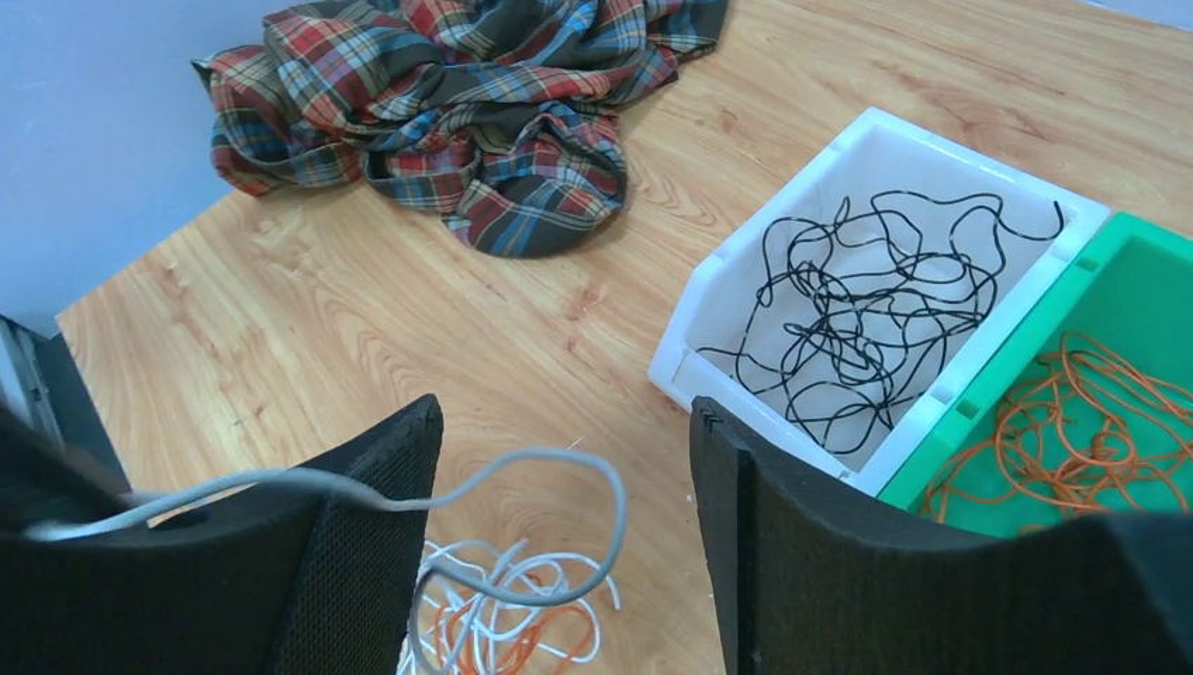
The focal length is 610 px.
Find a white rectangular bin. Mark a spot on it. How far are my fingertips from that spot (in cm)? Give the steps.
Where the fingertips would meet: pixel (566, 413), depth ≈ 14.9 cm
White rectangular bin: pixel (913, 179), depth ≈ 31.0 cm
Forward = object depth - fingertip depth = 31.0 - 14.9 = 16.1 cm
Right of the fingertips ≈ 17.3 cm
Down from the fingertips ≈ -9.9 cm
Distance = √(forward² + right² + down²) = √(16.1² + 17.3² + (-9.9)²) = 25.6 cm
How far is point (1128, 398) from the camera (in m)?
0.291
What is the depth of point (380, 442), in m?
0.108
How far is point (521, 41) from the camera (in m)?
0.435
